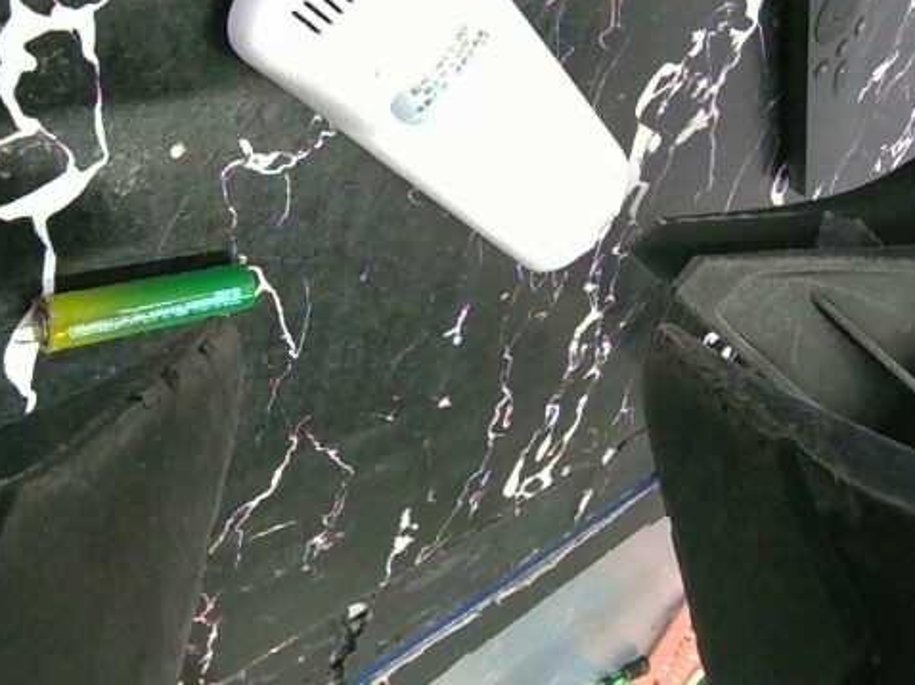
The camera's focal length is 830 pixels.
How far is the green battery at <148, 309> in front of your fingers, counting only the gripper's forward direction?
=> 1.0cm.
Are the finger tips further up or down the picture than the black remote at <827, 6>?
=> In the picture, the finger tips appear further down.
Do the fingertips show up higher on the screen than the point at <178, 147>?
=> No.
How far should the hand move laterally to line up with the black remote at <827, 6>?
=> That's 13.3cm to the right.
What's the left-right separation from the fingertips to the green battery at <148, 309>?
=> It's 5.7cm to the left.
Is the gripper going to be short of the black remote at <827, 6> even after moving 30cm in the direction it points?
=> no
